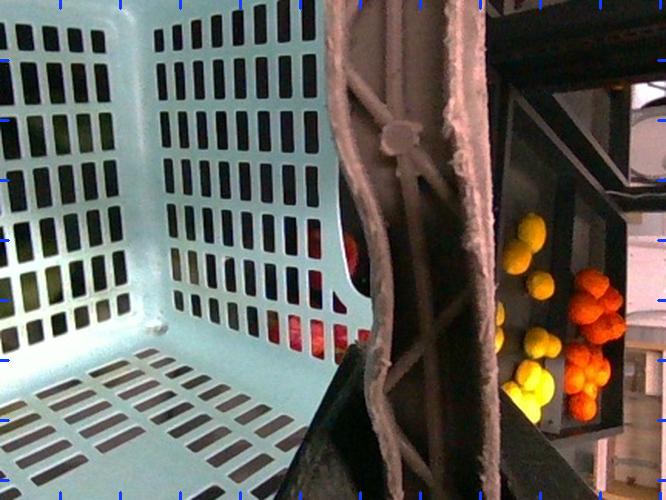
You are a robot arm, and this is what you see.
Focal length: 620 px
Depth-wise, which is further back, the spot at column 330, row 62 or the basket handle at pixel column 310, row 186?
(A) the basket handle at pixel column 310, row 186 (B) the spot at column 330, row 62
(A) the basket handle at pixel column 310, row 186
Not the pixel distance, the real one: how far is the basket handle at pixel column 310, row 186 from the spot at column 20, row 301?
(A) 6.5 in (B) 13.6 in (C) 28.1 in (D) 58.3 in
(A) 6.5 in
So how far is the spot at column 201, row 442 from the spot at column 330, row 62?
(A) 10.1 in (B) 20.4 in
(A) 10.1 in
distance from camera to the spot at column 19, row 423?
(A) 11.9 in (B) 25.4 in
(A) 11.9 in
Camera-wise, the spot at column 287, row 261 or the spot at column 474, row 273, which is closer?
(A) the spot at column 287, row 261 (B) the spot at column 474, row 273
(B) the spot at column 474, row 273
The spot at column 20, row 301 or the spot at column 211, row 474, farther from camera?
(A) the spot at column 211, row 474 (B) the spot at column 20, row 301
(B) the spot at column 20, row 301
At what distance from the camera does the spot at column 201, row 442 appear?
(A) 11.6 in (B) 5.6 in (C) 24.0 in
(A) 11.6 in
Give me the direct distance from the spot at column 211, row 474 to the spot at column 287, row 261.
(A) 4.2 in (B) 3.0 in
(A) 4.2 in
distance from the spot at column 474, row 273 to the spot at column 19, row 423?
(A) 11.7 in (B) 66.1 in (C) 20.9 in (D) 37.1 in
(A) 11.7 in
